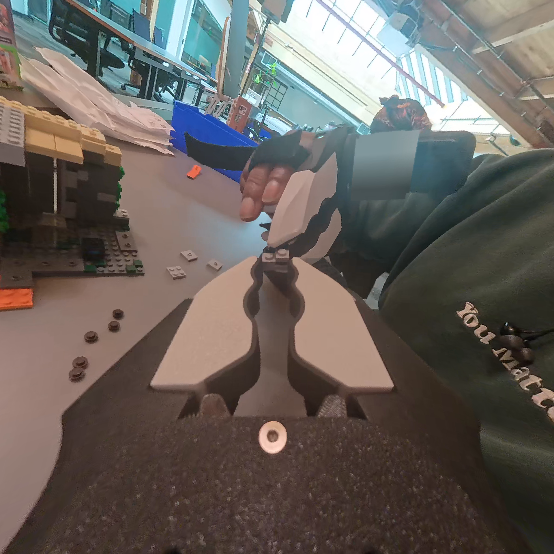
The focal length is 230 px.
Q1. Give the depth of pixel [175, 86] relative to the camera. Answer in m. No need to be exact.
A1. 4.0 m

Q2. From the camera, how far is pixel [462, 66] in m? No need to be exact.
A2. 3.7 m

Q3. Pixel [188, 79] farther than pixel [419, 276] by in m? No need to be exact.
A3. 3.3 m

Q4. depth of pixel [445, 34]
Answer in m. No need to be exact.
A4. 3.5 m

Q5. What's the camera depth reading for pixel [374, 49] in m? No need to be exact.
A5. 4.8 m

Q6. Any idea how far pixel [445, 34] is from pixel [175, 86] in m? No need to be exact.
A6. 4.3 m

